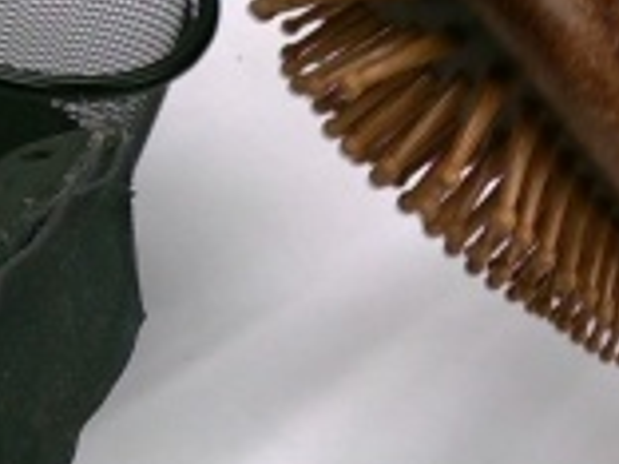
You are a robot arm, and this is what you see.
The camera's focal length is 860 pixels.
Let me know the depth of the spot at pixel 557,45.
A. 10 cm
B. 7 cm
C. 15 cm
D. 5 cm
A
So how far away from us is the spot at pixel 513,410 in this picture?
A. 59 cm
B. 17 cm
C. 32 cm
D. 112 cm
C
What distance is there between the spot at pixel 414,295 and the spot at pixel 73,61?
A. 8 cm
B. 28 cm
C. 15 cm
C
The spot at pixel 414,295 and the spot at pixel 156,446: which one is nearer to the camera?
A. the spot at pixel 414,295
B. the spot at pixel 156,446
B
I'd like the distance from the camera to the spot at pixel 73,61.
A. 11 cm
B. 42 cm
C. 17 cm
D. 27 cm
D
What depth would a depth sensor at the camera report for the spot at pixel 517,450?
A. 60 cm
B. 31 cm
B
